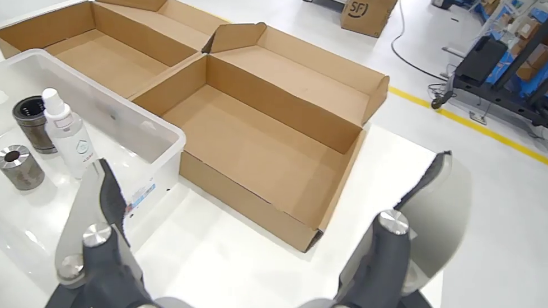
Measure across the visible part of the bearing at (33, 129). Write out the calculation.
Physical size ≈ 8.0 cm
Edges: (25, 98), (40, 153)
Size in pixels = √((40 - 25)² + (153 - 98)²) = 57 px
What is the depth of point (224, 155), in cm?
43.9
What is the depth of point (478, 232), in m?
1.123
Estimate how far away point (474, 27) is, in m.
3.133
